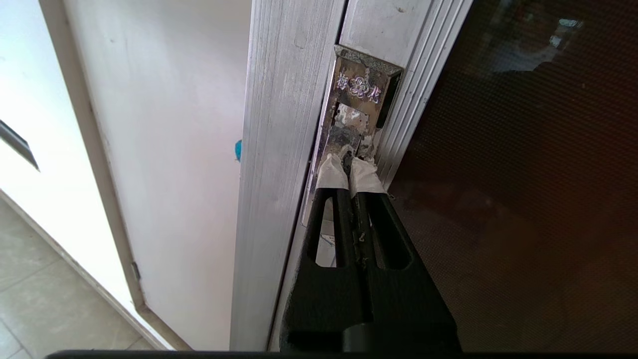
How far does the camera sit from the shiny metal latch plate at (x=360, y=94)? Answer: around 0.126 metres
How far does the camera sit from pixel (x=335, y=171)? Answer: around 0.124 metres
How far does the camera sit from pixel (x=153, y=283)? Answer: around 1.047 metres
